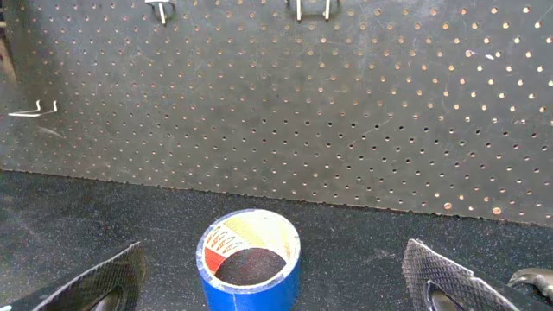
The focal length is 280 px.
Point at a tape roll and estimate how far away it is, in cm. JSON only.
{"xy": [248, 245], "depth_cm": 30.1}
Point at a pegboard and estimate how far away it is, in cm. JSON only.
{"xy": [377, 108], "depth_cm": 30.7}
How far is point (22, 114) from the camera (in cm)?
41.7
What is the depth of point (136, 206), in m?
0.371
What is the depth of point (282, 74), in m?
0.318
